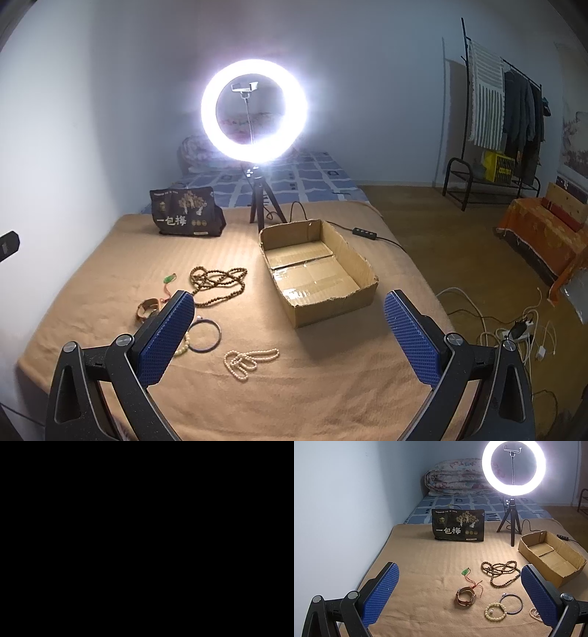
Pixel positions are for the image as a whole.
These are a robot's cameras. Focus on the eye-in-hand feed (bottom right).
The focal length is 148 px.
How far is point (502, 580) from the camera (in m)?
0.446
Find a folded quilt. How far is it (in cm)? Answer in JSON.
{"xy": [455, 476], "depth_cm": 129.8}
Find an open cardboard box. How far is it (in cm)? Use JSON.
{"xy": [551, 557], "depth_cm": 50.7}
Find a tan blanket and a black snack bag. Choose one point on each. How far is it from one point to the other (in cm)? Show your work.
Tan blanket: pixel (433, 558), depth ≈ 56.9 cm
Black snack bag: pixel (458, 525), depth ≈ 65.5 cm
Difference across the image ≈ 16.0 cm
Depth difference = 65.5 − 56.9 = 8.6 cm
Straight-line distance = √(difference across the image² + depth difference²) = √(16.0² + 8.6²) = 18.2 cm
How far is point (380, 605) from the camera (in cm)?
7.5
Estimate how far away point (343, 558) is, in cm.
37.5
